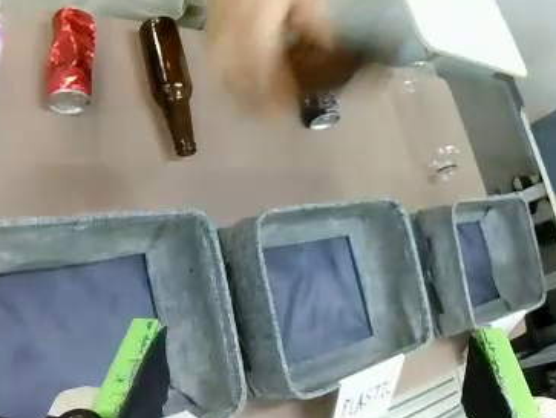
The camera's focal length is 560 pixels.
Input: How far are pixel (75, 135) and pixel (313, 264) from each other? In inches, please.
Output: 14.6 inches
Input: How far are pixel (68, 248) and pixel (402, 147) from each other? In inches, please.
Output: 27.0 inches
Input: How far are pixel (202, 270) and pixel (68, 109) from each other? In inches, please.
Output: 10.1 inches
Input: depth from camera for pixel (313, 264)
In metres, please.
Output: Depth: 0.787 metres.
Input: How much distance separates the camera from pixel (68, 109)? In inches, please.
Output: 24.9 inches or so.
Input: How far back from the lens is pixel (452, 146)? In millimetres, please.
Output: Depth: 1146 millimetres.
